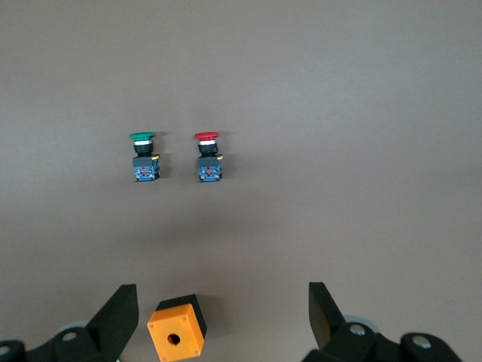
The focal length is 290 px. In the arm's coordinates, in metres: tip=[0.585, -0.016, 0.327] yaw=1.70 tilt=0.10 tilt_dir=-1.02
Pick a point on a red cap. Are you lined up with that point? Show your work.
Red cap: pixel (205, 136)
Going straight down, the gripper lands at: (252, 186)
Offset right in the image ≈ -0.072 m
Offset up in the image ≈ 0.084 m
Image right, in the arm's axes = (cos(yaw), sin(yaw)) = (cos(1.70), sin(1.70)) = (-0.129, 0.992)
Image up, in the arm's axes = (-sin(yaw), cos(yaw)) = (-0.992, -0.129)
Move = offset right * image right + offset up * image up = -0.072 * (-0.129, 0.992) + 0.084 * (-0.992, -0.129) = (-0.074, -0.082) m
New position = tip + move = (0.585, -0.016) + (-0.074, -0.082) = (0.511, -0.098) m
Distance to move = sqrt((-0.074)^2 + (-0.082)^2) = 0.110 m
Lined up (within 0.02 m)? 0.110 >= 0.02, so no
